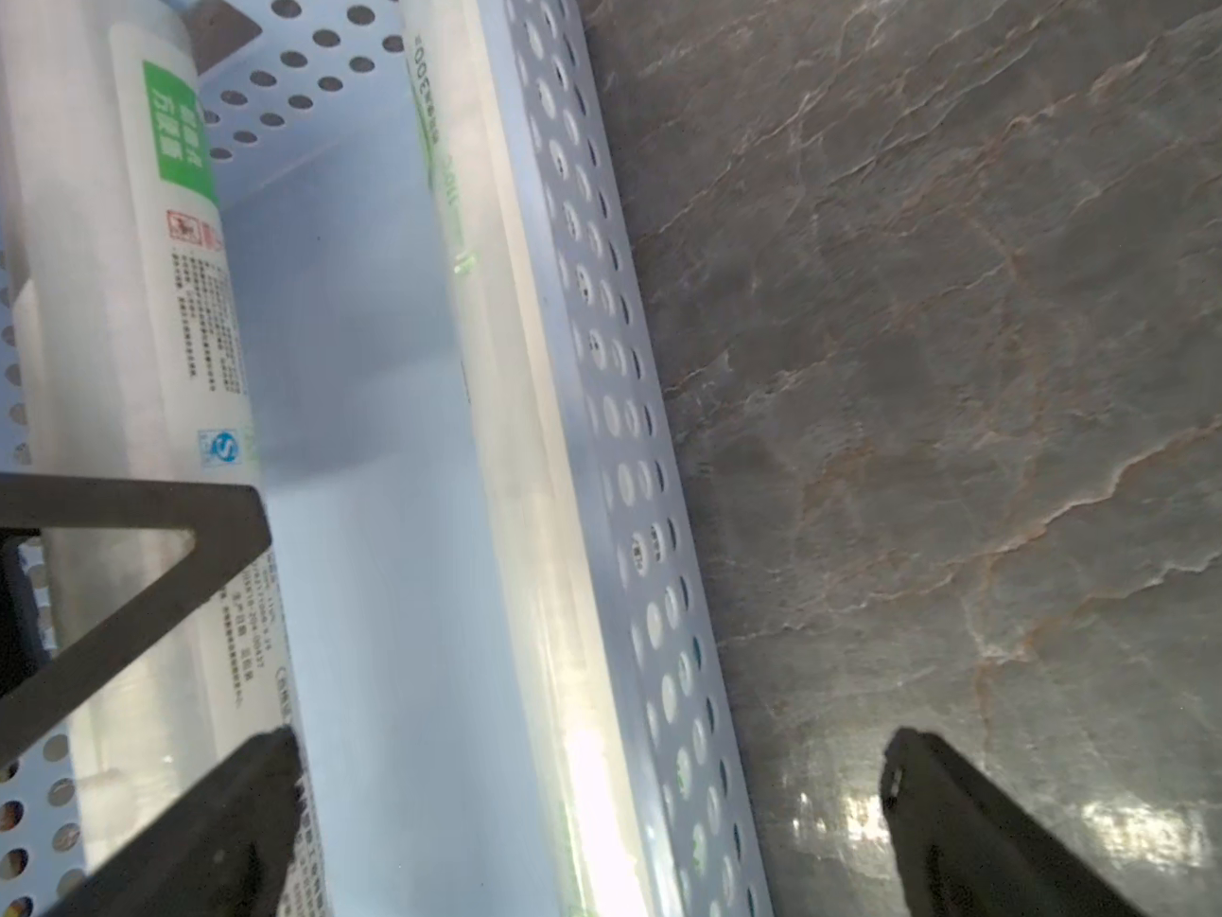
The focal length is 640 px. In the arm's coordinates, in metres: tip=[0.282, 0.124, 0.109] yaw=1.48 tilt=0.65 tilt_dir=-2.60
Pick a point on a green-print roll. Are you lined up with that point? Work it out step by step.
Green-print roll: pixel (105, 305)
Spot straight below the gripper: (654, 703)
Gap right in the picture ≈ -0.128 m
Gap up in the picture ≈ 0.078 m
Picture right, in the arm's axes = (cos(yaw), sin(yaw)) = (cos(1.48), sin(1.48)) = (0.091, 0.996)
Picture up, in the arm's axes = (-sin(yaw), cos(yaw)) = (-0.996, 0.091)
Move = gap right * picture right + gap up * picture up = -0.128 * (0.091, 0.996) + 0.078 * (-0.996, 0.091) = (-0.089, -0.120) m
Target = tip + move = (0.282, 0.124) + (-0.089, -0.120) = (0.193, 0.004) m
Distance to move = sqrt((-0.089)^2 + (-0.120)^2) = 0.149 m
Lined up (within 0.02 m)? 0.149 >= 0.02, so no
